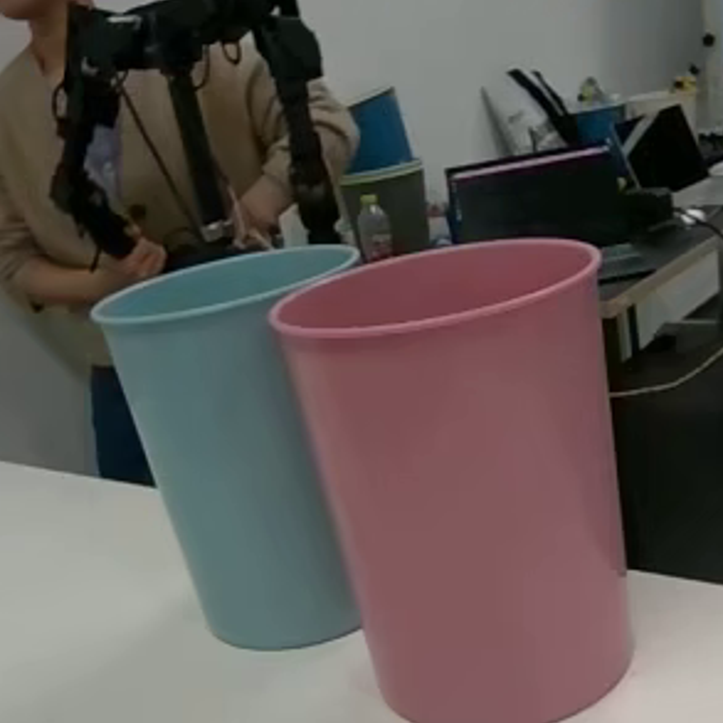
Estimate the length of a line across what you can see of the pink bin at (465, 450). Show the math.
Actual size ≈ 14.0 cm
Edge pixels: (337, 521), (614, 460)
Size in pixels = √((614 − 337)² + (521 − 460)²) = 284 px
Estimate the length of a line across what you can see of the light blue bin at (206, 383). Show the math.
Actual size ≈ 24.4 cm
Edge pixels: (225, 260), (225, 640)
Size in pixels = 640 − 260 = 380 px
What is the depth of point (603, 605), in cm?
49.5
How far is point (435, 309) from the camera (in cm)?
55.9
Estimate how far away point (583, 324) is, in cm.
44.3
